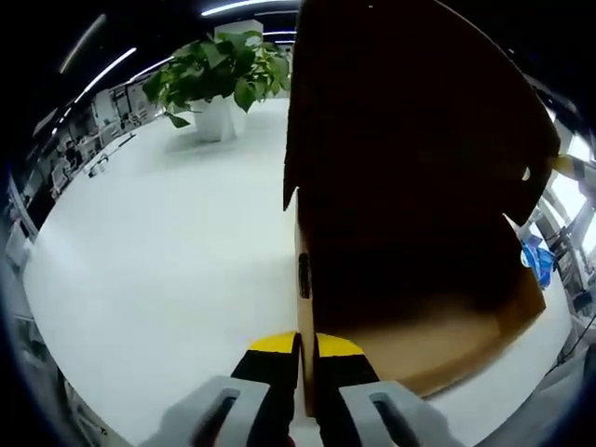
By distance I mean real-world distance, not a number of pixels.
Please determine how far apart the spot at pixel 248,205 and the spot at pixel 216,270 are. Tell me briefly.
approx 10.9 cm
Please determine how far apart the spot at pixel 226,122 and the spot at pixel 280,147 are. Tell me briefly.
approx 16.0 cm
Please determine how far apart the spot at pixel 406,336 and the spot at pixel 264,289 are. Tell me briefly.
approx 14.7 cm
Compared with the spot at pixel 248,205, is the spot at pixel 406,336 closer to the camera?
Yep
